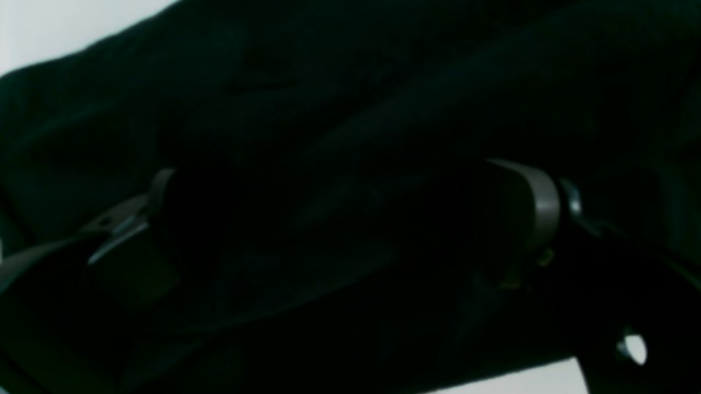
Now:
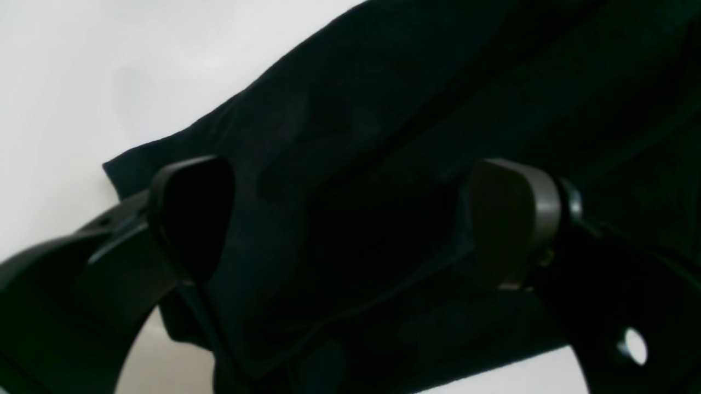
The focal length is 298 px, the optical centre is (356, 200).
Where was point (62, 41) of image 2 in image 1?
out of view
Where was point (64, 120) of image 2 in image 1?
out of view
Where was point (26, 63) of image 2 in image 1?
out of view
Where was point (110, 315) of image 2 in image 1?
on the gripper
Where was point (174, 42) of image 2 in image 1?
out of view
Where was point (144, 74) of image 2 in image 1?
out of view
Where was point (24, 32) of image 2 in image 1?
out of view
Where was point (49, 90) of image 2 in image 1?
out of view
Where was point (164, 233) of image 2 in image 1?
on the gripper
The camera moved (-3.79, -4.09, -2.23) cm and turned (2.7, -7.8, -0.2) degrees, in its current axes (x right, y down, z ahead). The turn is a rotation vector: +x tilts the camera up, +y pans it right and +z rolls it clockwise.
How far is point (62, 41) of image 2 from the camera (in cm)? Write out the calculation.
Same point in image 1: out of view, so can't triangulate
Depth by eye ~ 19.8 cm
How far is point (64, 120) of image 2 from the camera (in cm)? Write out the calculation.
Same point in image 1: out of view, so can't triangulate
Depth by eye ~ 20.1 cm
